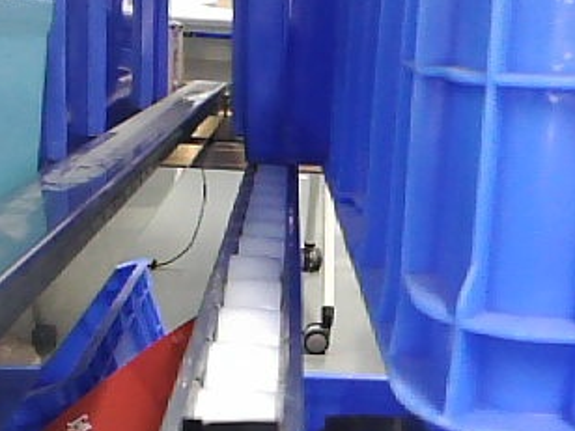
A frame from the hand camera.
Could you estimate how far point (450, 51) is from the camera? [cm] Depth: 21.5 cm.
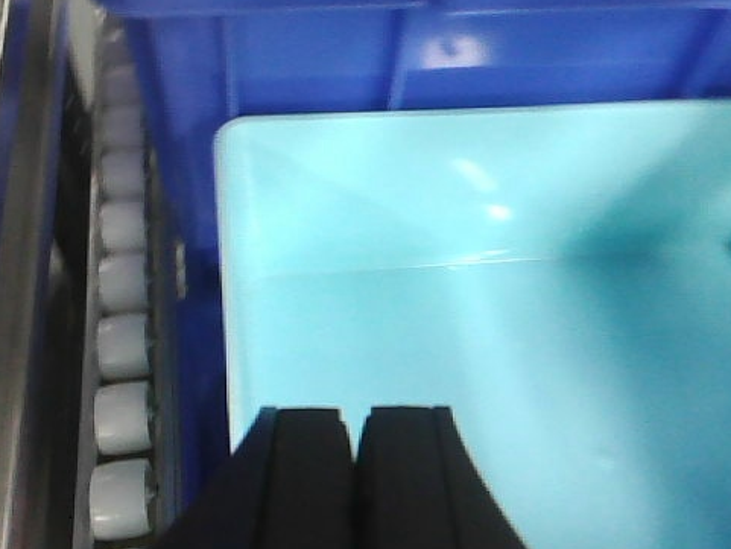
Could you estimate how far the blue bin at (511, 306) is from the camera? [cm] Depth: 38.3 cm.
